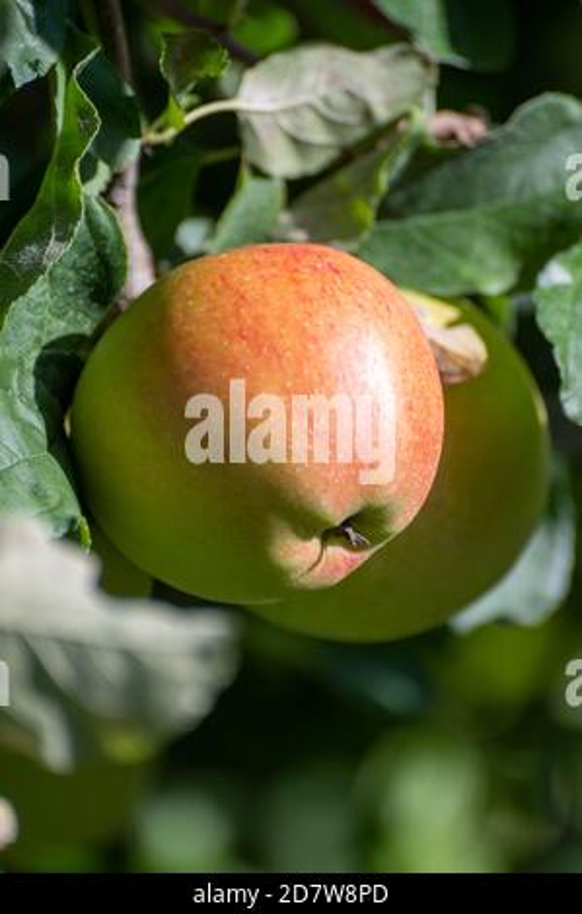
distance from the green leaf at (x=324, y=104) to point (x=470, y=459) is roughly 9.2 centimeters
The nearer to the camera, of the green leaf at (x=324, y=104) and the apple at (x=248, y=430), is the apple.
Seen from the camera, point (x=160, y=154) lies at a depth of 67.1 centimeters.
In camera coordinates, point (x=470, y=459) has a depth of 64.0 centimeters.
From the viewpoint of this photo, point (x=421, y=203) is 70.0 centimeters away.
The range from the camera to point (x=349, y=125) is 67.9 centimeters.
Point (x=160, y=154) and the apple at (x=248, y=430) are 11.4 centimeters apart.
